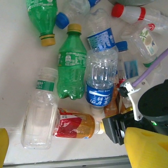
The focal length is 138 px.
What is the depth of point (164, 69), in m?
0.457
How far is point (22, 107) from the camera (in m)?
0.305
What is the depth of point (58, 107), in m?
0.335
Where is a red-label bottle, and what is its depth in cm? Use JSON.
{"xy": [74, 125], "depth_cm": 28.9}
